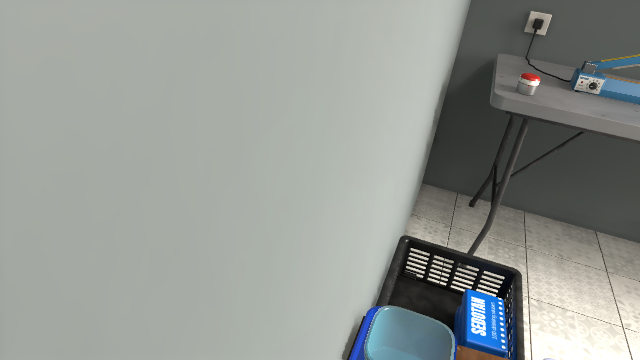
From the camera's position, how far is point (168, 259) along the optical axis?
151 millimetres

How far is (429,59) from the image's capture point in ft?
2.806

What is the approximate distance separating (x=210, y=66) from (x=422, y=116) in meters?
1.001

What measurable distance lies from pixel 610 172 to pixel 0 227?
7.909 ft

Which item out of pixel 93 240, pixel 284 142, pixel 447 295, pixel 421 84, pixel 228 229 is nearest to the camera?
pixel 93 240

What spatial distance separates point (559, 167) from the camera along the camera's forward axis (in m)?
2.132

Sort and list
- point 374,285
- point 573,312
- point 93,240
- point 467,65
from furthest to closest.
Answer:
point 467,65 → point 573,312 → point 374,285 → point 93,240

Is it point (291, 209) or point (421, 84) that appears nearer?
point (291, 209)

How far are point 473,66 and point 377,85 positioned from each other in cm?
181.1

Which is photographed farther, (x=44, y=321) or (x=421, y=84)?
(x=421, y=84)

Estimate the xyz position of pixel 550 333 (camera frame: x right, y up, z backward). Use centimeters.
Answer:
(81.3, -54.1, -160.4)

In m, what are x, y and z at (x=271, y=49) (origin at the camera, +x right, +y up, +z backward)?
(-0.019, 0.052, -0.182)

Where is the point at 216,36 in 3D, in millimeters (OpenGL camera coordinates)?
(-32, 45, -141)

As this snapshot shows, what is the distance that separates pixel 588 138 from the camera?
6.663 ft

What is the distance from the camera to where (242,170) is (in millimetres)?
188

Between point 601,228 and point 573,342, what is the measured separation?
2.770ft

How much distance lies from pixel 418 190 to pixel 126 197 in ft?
7.250

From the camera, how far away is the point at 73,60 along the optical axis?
0.306 feet

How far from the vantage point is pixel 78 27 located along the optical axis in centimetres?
9.2

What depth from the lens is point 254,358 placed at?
0.927 feet

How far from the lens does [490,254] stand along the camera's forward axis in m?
1.954

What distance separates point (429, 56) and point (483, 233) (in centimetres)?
112.7

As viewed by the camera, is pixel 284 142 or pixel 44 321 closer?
pixel 44 321
